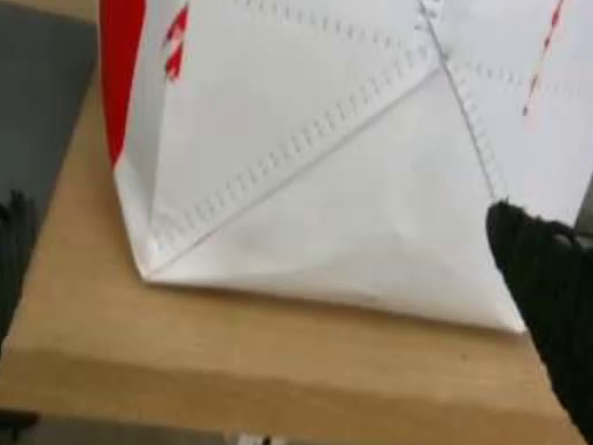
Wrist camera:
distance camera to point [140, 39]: 21 centimetres
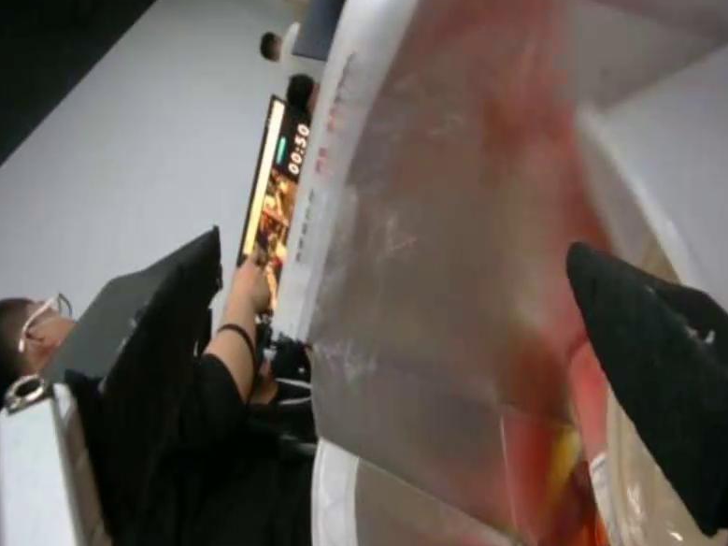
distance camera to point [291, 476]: 85 centimetres
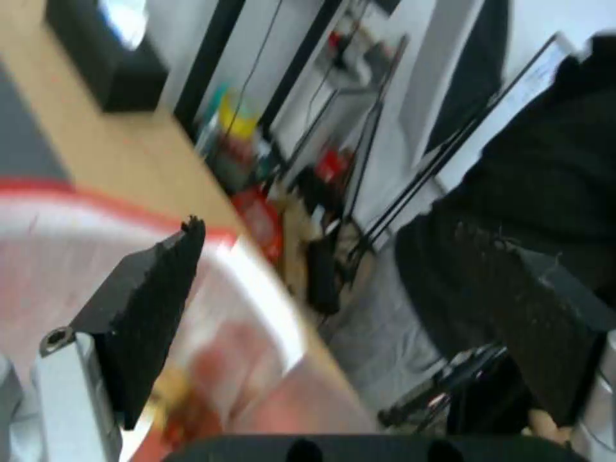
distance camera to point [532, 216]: 56 centimetres
